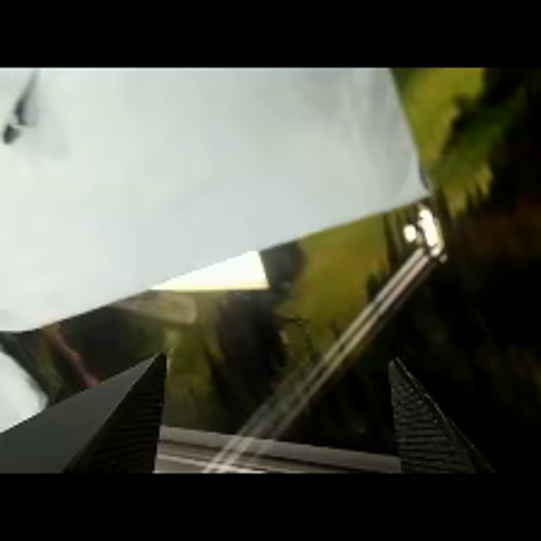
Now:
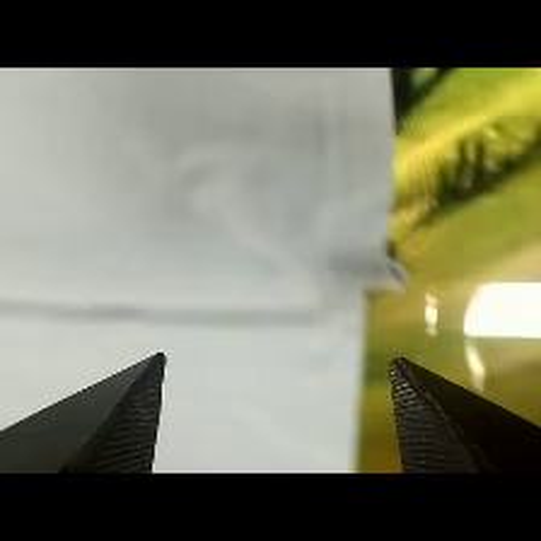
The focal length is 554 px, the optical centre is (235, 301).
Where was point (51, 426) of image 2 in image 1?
on the gripper
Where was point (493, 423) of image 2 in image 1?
on the gripper
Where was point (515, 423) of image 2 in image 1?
on the gripper
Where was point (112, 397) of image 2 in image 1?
on the gripper
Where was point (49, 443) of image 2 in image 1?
on the gripper
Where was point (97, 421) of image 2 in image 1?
on the gripper
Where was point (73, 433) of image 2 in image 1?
on the gripper
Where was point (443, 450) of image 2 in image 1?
on the gripper
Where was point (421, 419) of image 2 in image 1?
on the gripper
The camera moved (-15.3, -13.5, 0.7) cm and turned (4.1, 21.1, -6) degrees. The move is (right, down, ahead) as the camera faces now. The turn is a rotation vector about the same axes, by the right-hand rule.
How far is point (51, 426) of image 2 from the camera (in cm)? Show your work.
Same point in image 1: it moves with the camera, so can't triangulate
Estimated depth ≈ 12.2 cm
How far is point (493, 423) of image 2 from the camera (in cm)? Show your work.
Same point in image 1: it moves with the camera, so can't triangulate
Estimated depth ≈ 12.5 cm
